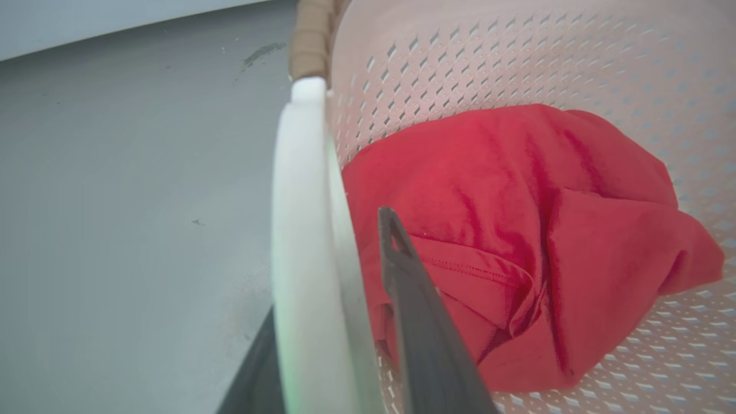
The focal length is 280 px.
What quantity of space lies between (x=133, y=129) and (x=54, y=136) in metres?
0.094

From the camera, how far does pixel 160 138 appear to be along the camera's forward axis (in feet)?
1.188

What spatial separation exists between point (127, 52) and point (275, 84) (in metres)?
0.209

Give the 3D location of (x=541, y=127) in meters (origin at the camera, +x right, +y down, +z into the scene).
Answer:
(0.134, -0.055, 0.218)

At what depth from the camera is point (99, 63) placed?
0.368m

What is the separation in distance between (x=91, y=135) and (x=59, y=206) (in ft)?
0.314

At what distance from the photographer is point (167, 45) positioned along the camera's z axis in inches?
15.52

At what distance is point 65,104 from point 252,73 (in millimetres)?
242

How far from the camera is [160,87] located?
37.8cm

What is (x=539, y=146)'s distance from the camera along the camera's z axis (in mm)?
215

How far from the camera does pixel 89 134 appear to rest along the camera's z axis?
345mm

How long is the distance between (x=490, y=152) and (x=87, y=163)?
0.457m

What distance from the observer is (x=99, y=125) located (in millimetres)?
350

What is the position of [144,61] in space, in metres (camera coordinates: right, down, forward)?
(-0.313, -0.191, 0.382)

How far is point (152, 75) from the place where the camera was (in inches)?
14.95

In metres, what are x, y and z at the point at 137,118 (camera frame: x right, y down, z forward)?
(-0.303, -0.104, 0.362)

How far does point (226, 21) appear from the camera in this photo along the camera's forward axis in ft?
1.380

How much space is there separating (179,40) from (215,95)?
10.6 cm
